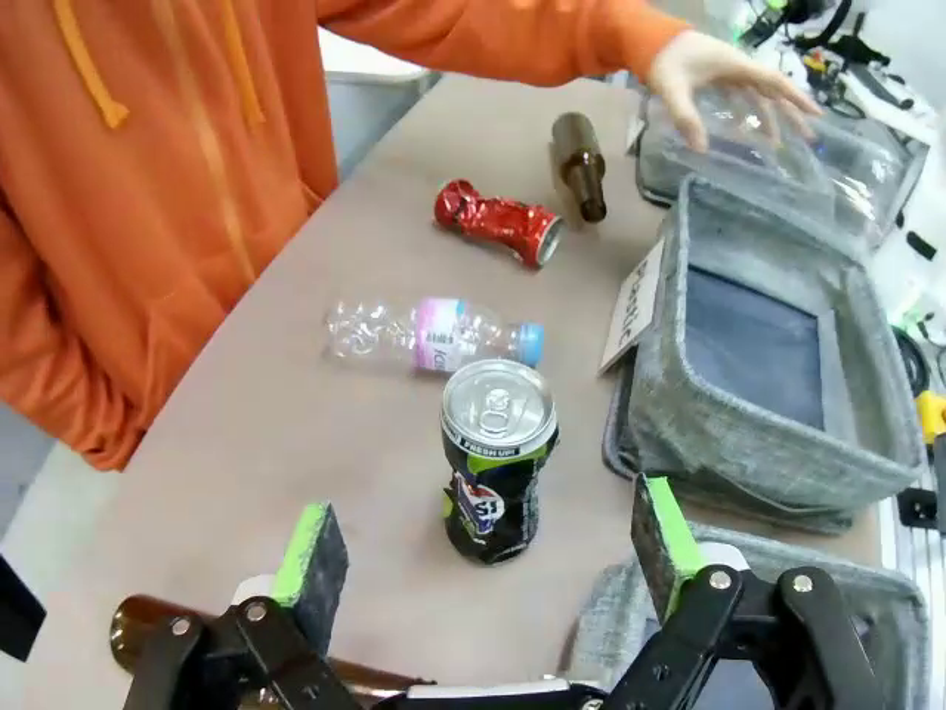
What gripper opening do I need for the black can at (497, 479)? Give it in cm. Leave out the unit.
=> 4.9
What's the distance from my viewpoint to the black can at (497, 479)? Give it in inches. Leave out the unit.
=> 10.1
